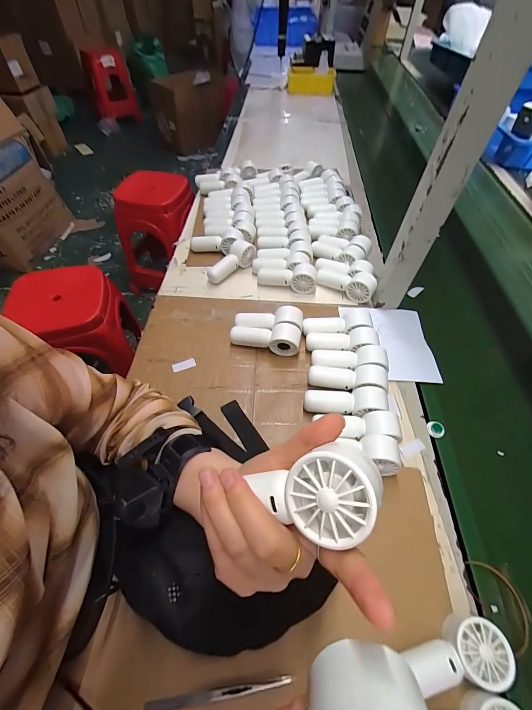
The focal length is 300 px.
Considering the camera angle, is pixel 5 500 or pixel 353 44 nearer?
pixel 5 500

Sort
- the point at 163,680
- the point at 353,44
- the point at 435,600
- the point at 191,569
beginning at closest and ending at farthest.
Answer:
1. the point at 191,569
2. the point at 163,680
3. the point at 435,600
4. the point at 353,44

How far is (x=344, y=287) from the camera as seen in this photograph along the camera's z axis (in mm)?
558

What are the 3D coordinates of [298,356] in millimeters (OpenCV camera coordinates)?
(52, 2, 483)

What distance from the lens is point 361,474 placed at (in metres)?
0.148

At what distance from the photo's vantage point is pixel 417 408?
1.446 feet

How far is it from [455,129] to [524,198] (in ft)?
2.270

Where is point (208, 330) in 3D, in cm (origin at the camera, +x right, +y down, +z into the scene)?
(-9.7, -4.2, 51.2)

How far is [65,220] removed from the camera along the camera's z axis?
169.6 cm

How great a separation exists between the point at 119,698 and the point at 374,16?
2.463m

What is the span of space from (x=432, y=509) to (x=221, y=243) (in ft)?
1.847

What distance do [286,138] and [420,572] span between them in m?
1.291

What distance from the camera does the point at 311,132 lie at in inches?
42.68

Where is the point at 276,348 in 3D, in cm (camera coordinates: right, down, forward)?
(1.6, -1.1, 47.8)

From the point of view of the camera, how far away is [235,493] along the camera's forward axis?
170mm

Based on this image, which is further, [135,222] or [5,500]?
[135,222]

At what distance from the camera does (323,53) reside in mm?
1273

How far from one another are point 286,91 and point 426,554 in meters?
1.655

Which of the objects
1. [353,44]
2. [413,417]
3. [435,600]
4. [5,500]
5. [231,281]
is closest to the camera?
[5,500]

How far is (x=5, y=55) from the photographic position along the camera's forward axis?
1.783 meters

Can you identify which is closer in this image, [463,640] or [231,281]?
[463,640]

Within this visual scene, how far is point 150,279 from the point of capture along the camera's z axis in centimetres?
144.9

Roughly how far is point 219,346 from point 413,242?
0.335m
